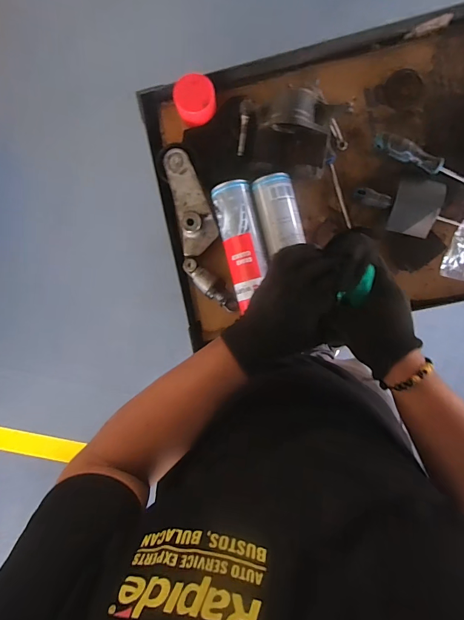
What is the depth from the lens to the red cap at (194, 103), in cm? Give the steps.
Edge pixels: (194, 73), (194, 127)
Real span across the view ~ 8.9 cm
Apparent span = 127 - 73 = 54 px
Focal length ~ 350 px
Depth = focal length * real span / apparent span = 350 * 8.9 / 54 = 57.7 cm
